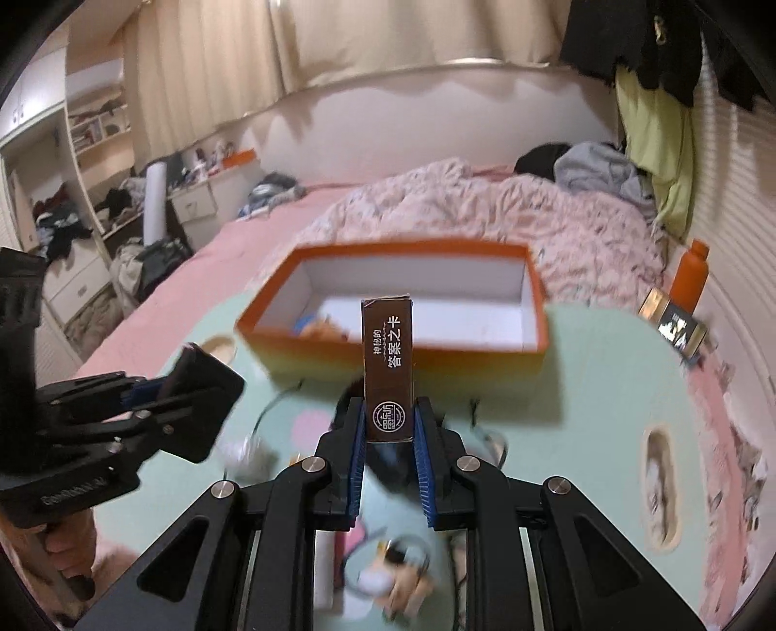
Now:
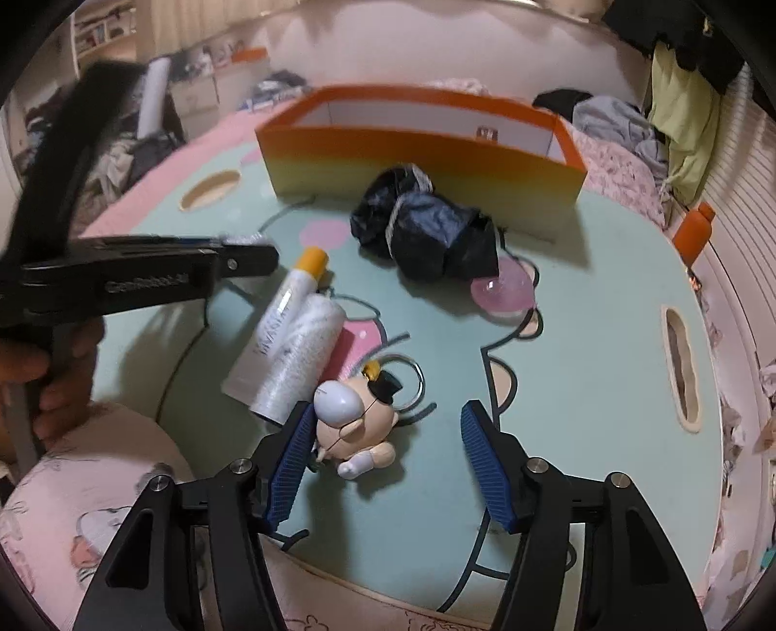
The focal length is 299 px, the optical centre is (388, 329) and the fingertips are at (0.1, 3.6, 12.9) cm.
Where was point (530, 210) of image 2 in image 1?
[496, 387]
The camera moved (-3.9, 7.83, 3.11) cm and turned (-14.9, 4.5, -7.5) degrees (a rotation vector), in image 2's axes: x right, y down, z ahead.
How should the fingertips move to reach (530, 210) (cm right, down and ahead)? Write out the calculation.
Match in image 1: (496, 387)
Lens distortion: too large to triangulate
Estimated depth ~ 17.7 cm
Right of the camera ~ 9.8 cm
Down from the camera ~ -8.2 cm
From the fingertips = (right, down, depth) - fingertips = (9.8, -8.2, 17.7) - (0.1, 3.6, 12.9) = (9.7, -11.8, 4.8) cm
Would closing now pinch that exact spot? no
